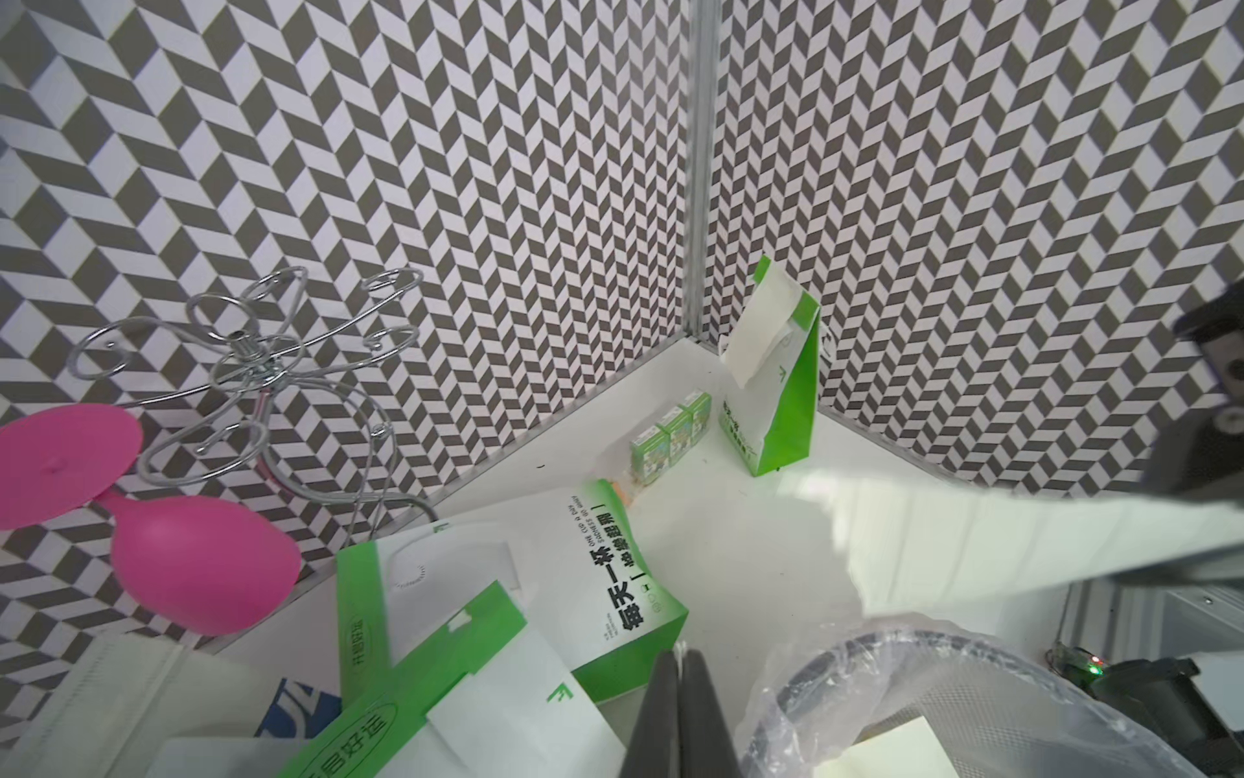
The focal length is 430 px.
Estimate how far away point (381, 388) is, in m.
0.519
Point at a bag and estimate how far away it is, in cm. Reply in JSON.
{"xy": [771, 358], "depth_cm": 52.0}
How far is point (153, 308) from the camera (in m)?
0.359
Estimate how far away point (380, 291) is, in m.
0.467
